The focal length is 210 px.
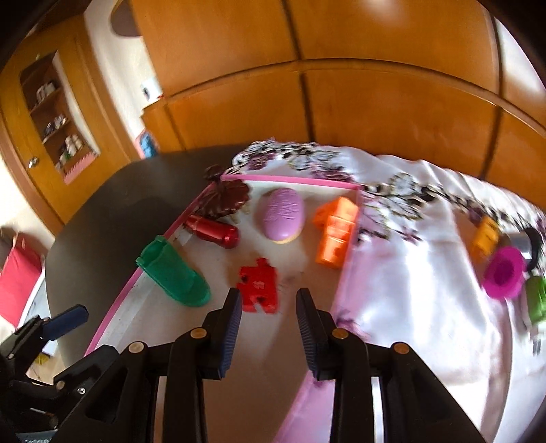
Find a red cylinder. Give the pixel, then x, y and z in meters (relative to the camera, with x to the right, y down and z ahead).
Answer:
[214, 232], at (-0.056, -0.006, 0.212)

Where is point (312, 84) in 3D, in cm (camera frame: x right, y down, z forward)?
(7.9, -27.4, 29.6)

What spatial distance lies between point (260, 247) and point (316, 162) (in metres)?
0.174

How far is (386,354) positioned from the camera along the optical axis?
6.8 centimetres

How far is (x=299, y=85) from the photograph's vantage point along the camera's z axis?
0.308 m

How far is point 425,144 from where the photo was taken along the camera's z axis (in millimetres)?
277

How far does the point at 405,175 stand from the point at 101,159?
1925 mm

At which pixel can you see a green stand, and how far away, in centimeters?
(174,273), 17.1 centimeters

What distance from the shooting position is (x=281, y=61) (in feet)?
0.917

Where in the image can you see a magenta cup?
[505,273]

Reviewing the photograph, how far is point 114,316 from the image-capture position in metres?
0.166

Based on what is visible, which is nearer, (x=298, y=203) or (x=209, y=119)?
(x=298, y=203)

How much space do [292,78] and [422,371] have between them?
0.424 metres

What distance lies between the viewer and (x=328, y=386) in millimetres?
114

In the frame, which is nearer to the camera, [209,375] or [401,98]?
[209,375]

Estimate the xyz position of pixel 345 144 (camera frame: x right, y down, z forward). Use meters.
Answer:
(0.151, -0.182, 0.364)

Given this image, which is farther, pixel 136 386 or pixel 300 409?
pixel 300 409

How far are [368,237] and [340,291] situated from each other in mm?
77

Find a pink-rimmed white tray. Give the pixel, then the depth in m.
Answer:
(290, 179), 0.237 m

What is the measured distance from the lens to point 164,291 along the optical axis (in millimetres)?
199

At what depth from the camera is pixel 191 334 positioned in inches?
2.95
